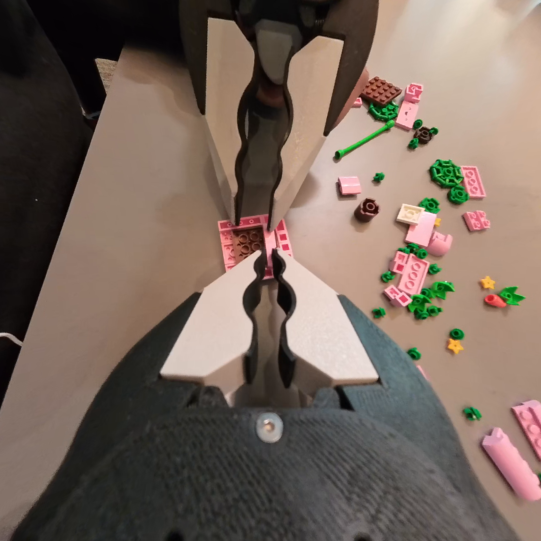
estimated depth of the surface at 451,130 - 0.222 m
depth of the surface at 372,360 - 0.068 m
closer to camera (the surface at 434,169 vs the surface at 492,41) - The surface at 434,169
